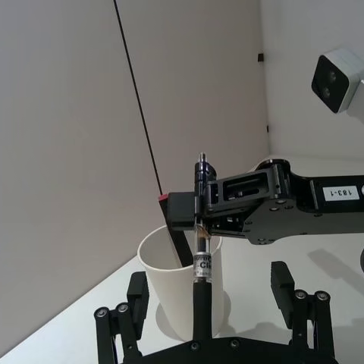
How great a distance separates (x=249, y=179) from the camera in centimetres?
18.1

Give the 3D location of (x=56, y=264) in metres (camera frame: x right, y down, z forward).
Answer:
(-0.167, 0.110, 0.409)

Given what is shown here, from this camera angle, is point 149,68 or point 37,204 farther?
point 149,68

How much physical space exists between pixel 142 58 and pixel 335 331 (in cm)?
45.7

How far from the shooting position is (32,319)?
0.39 metres

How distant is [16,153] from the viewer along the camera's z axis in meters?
0.36

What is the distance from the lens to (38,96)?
36.9cm

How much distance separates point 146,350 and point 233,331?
99 mm

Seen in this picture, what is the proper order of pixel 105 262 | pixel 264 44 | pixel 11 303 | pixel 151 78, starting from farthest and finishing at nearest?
pixel 264 44, pixel 151 78, pixel 105 262, pixel 11 303

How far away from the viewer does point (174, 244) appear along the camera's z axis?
341 mm

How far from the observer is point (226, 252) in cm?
47.2

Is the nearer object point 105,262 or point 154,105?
point 105,262

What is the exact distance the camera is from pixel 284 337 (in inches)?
12.38

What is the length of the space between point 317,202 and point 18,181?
33.0 cm

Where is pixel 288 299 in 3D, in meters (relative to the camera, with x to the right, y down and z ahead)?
(0.055, 0.061, 0.152)

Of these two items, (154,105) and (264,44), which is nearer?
(154,105)

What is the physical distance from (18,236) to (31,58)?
21.2cm

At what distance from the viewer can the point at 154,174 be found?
1.729 feet

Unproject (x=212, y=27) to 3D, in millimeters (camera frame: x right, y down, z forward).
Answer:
(63, -317, 601)

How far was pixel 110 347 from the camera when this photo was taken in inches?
5.49

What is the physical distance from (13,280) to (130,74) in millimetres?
327

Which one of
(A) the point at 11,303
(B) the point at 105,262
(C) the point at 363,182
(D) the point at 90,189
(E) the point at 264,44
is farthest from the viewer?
(E) the point at 264,44

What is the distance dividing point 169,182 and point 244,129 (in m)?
0.28
